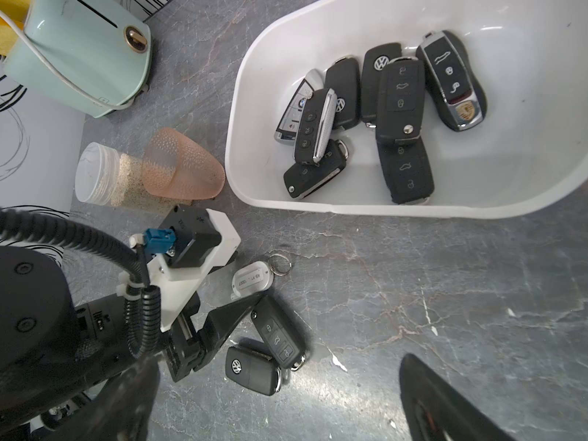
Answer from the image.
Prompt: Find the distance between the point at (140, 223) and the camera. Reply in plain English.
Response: Somewhere near 41.7 centimeters.

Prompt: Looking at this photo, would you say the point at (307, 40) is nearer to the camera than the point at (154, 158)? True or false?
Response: true

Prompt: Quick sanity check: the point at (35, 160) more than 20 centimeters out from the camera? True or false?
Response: true

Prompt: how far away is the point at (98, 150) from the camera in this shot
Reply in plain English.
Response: 25.7 centimeters.

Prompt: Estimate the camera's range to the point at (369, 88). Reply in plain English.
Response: It's roughly 22.5 centimeters from the lens.

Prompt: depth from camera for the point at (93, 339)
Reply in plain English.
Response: Roughly 16.0 centimeters.

